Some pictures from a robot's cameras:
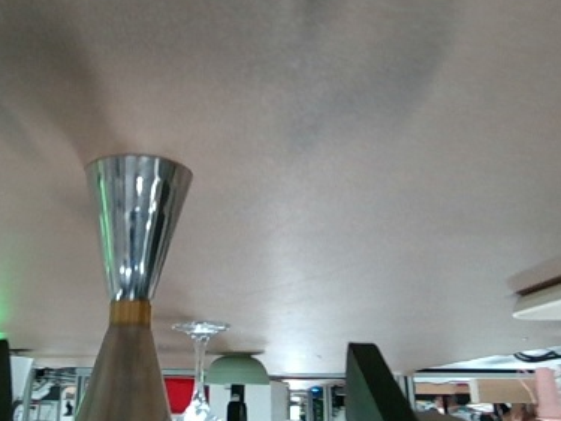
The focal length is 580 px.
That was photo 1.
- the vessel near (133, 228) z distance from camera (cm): 20.2
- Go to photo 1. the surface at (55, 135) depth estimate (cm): 18.1
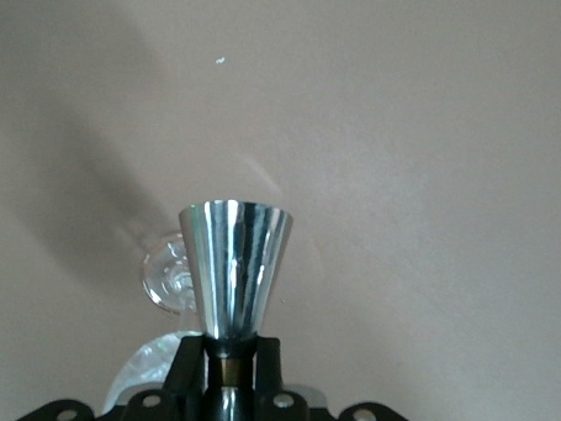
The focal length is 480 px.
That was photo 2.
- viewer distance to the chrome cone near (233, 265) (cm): 15.1
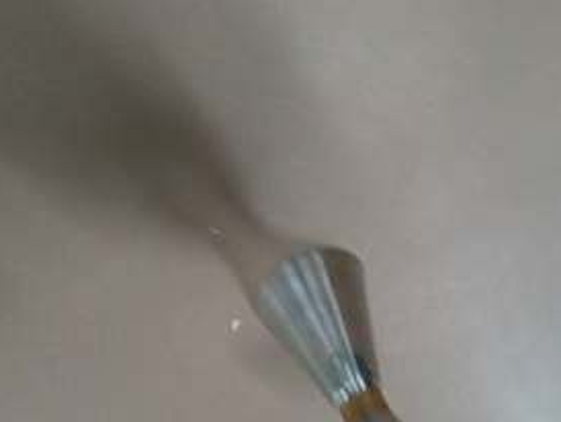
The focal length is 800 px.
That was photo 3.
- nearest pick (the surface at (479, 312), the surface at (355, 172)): surface at (355, 172)
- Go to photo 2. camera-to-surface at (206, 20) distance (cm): 28.9
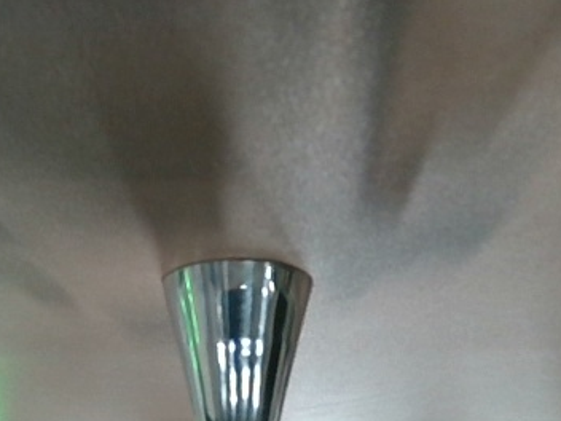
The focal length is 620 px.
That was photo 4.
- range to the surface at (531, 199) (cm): 12.5
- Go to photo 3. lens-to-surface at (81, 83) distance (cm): 19.0
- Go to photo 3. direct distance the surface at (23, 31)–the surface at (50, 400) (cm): 14.1
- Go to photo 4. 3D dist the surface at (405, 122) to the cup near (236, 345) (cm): 7.7
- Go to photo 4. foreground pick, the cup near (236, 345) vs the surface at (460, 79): surface at (460, 79)
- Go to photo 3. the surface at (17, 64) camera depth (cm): 18.2
